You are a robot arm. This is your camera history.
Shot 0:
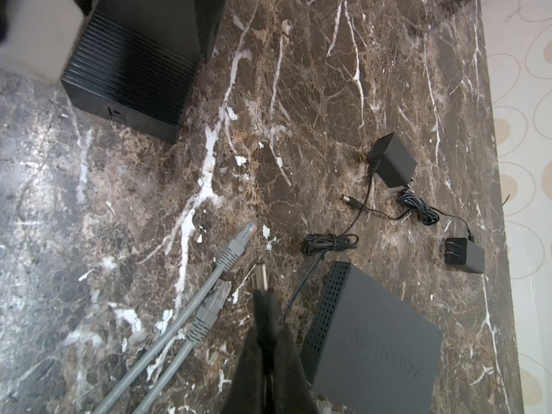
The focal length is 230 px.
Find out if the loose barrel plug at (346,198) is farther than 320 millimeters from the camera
no

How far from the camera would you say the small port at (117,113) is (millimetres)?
approximately 150 millimeters

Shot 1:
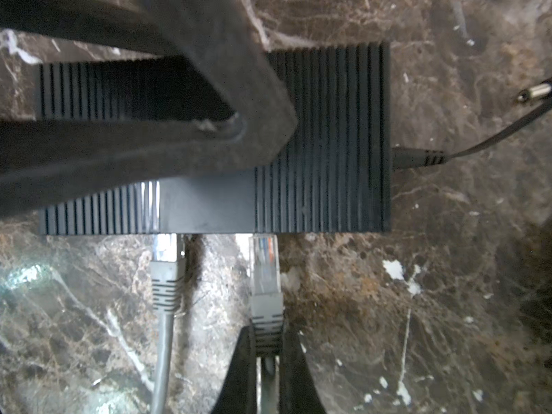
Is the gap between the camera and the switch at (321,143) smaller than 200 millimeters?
yes

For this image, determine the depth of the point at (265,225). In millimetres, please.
approximately 82 millimeters

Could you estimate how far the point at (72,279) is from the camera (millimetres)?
approximately 120 millimeters

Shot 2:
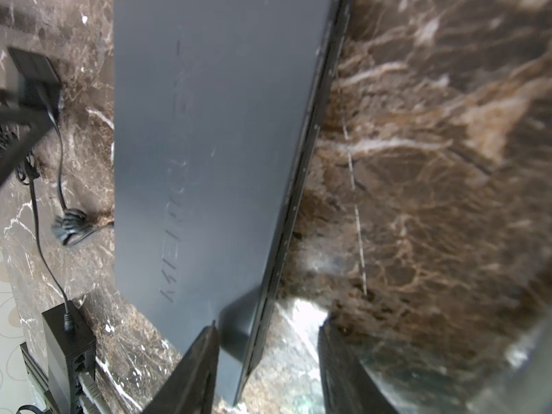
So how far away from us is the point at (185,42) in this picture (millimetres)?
approximately 87 millimeters

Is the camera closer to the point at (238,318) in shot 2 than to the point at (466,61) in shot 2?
no

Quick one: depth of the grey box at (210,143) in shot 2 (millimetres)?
approximately 87 millimeters

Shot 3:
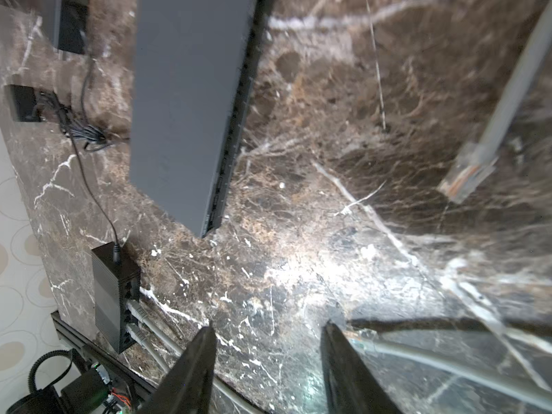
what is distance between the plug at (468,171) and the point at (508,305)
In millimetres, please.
approximately 68 millimeters

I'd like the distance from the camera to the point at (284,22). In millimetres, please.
approximately 138 millimeters

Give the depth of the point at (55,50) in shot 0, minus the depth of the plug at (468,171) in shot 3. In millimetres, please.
-30 millimeters

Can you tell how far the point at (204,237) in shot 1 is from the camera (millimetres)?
approximately 116 millimeters

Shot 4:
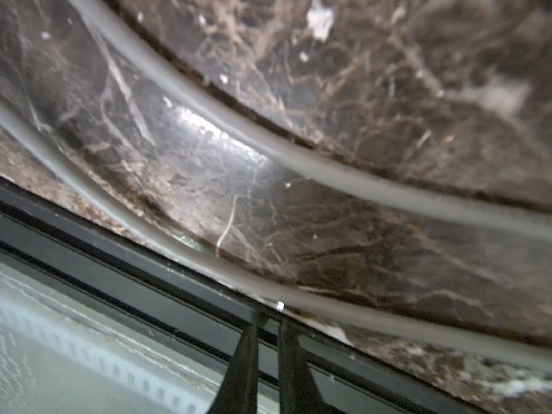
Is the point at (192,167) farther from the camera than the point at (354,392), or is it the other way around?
the point at (354,392)

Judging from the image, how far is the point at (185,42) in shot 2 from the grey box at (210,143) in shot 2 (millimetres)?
approximately 38 millimeters

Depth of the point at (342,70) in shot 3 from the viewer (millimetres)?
approximately 128 millimeters

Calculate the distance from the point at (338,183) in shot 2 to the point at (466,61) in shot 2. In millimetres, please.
approximately 46 millimeters

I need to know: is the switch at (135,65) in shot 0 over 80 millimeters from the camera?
yes

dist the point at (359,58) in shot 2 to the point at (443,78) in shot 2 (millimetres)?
approximately 25 millimeters

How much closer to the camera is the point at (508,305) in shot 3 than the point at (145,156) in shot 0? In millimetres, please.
53 millimeters

